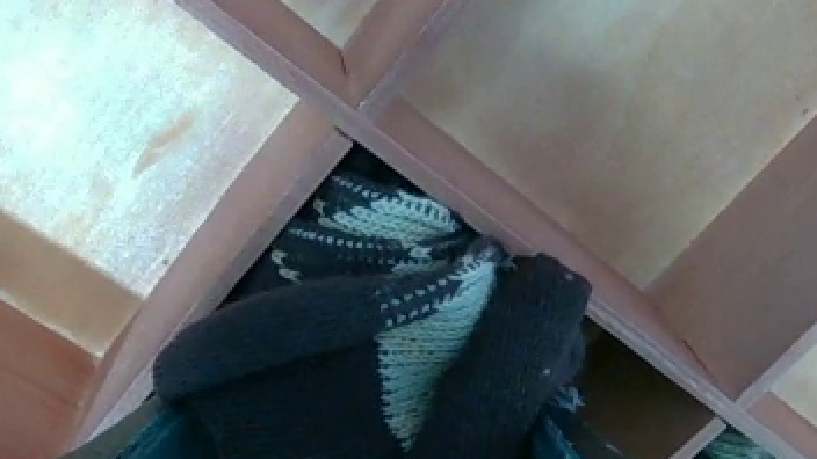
Operator: State the lateral offset of the wooden organizer tray at pixel (750, 19) with respect to the gripper tips.
Robot: Right 2.9 inches.
Operator: Camera distance of the wooden organizer tray at pixel (750, 19)?
Robot: Around 7.0 inches.
